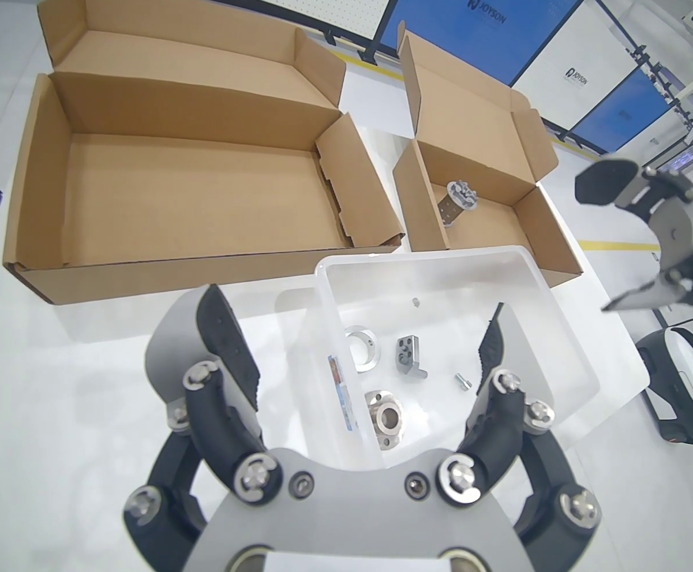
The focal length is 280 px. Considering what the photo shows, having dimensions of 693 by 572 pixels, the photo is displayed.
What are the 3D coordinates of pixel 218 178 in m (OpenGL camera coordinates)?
(-0.156, 0.131, -0.338)

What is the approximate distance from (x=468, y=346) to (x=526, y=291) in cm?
10.3

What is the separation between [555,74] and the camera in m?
2.49

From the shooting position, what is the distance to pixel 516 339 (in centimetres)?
9.5

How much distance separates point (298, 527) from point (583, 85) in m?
4.19

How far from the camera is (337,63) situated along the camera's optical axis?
38.5 centimetres

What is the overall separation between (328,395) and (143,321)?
0.18 m

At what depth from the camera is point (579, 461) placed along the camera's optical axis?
3.536 feet

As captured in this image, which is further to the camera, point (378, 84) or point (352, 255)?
point (378, 84)

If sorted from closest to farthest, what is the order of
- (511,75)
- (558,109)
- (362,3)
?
1. (362,3)
2. (511,75)
3. (558,109)

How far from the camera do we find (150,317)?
0.25 m

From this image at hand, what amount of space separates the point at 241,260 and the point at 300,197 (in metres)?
0.17

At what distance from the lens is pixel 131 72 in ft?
0.91

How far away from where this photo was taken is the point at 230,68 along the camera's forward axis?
376 millimetres

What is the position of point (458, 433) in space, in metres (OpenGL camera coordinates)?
(0.130, -0.171, -0.310)

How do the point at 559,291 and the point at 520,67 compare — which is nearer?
the point at 559,291

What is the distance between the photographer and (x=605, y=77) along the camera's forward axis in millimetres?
2598

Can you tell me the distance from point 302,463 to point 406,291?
305mm

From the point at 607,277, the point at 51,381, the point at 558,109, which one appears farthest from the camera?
the point at 558,109

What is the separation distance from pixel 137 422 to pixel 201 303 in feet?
0.64

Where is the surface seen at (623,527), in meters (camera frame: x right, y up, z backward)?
(1.230, -1.073, -1.011)

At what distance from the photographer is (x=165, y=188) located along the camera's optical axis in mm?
305

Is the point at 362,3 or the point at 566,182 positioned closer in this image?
the point at 362,3
